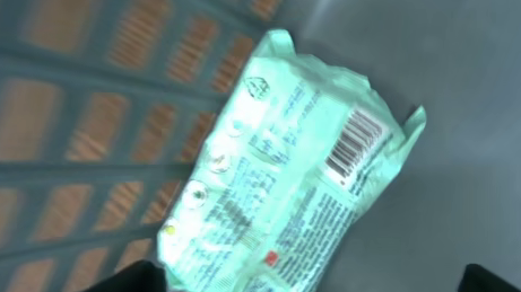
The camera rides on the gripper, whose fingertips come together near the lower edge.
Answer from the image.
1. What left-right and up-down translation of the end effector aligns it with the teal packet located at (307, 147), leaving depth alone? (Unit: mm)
Right 1 millimetre, then up 11 millimetres
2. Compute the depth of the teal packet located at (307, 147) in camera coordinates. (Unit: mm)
143 millimetres
